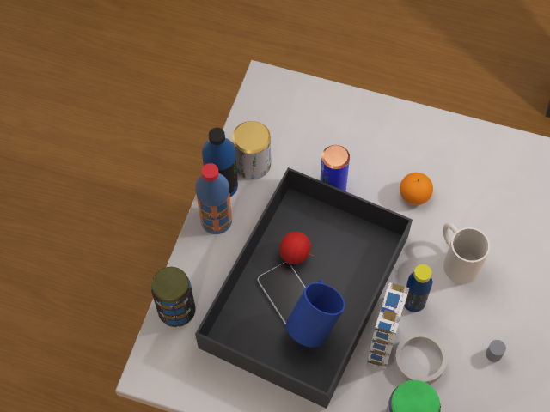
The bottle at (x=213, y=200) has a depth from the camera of 1.81 meters.
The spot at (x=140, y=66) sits 2.90 meters from the camera.
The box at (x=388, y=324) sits 1.64 meters from the camera.
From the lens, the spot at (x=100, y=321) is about 2.53 meters away.
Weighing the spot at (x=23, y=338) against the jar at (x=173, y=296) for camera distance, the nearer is the jar at (x=173, y=296).
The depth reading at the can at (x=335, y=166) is 1.85 meters.
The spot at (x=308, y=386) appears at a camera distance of 1.71 meters.
